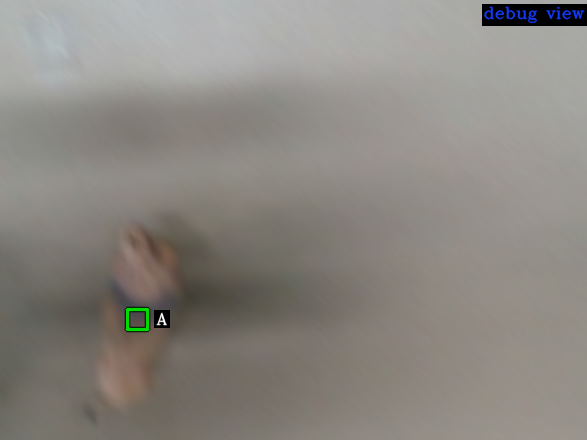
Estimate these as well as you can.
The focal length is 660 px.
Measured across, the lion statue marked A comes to 3.1 centimeters.
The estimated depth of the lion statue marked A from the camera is 28.4 centimeters.
